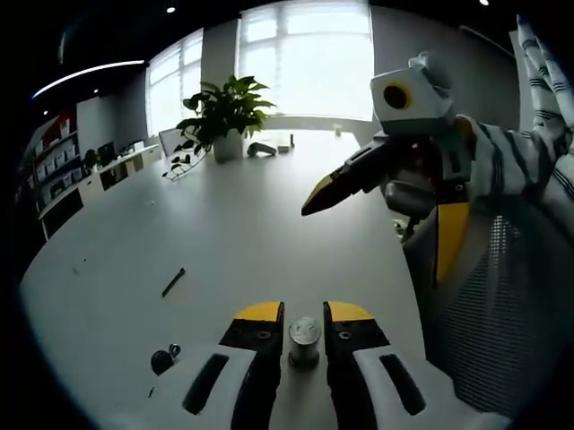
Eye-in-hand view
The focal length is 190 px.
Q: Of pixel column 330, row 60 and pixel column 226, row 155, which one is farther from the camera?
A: pixel column 330, row 60
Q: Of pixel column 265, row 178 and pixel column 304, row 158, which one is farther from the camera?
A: pixel column 304, row 158
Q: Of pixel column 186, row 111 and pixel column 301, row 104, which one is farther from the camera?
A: pixel column 186, row 111
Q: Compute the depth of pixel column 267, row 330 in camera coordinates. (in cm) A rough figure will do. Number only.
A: 8
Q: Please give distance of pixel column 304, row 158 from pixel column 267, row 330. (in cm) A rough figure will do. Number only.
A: 70
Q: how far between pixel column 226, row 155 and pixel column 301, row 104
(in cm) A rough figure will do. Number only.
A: 179
